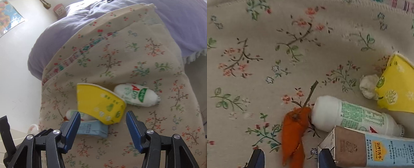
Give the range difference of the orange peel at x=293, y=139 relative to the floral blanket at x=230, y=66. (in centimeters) -2.9 cm.
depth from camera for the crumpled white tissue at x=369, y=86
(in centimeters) 21.5 cm.
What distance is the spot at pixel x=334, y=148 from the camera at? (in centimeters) 12.9 cm.
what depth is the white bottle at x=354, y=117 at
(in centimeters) 17.0 cm.
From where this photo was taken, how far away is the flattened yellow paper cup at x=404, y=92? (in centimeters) 16.1 cm.
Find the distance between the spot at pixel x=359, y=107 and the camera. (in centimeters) 18.0 cm.
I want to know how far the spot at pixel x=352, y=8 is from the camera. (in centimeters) 17.2 cm.
